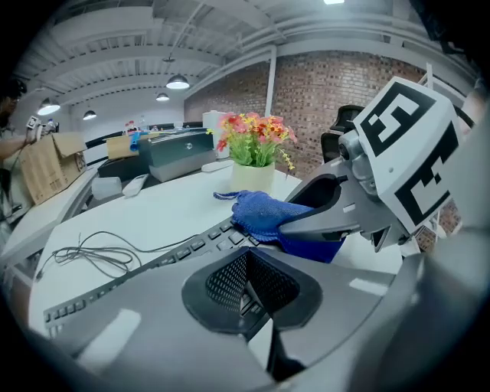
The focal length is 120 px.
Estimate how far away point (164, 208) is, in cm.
21.6
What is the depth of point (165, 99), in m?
3.35
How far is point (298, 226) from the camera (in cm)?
11.6
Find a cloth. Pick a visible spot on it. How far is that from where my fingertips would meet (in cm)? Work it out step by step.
Where the fingertips would meet: pixel (255, 246), depth: about 11.0 cm
Cloth: pixel (264, 215), depth: about 13.8 cm
Forward = object depth - fingertip depth = 13.8 - 11.0 = 2.8 cm
Right of the fingertips: about 1.3 cm
Down from the fingertips: about -2.7 cm
Distance = sqrt(forward^2 + right^2 + down^2) = sqrt(2.8^2 + 1.3^2 + (-2.7)^2) = 4.1 cm
